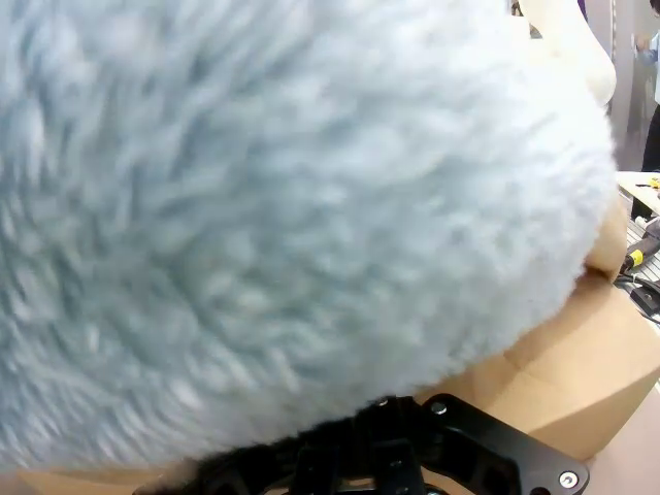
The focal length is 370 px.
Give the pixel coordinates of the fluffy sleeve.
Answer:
(288,206)

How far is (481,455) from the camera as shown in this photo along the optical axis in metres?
0.075

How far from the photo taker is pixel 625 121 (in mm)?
2464

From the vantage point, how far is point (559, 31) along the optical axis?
17.07 inches

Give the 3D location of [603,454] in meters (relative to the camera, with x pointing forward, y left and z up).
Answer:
(0.184, -0.198, -0.145)

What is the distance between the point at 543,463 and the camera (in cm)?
6.4

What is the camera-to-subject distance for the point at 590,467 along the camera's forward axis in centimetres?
18.0

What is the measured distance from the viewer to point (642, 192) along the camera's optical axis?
2.299 ft

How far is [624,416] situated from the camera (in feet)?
0.521

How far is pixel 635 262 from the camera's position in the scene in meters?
0.532
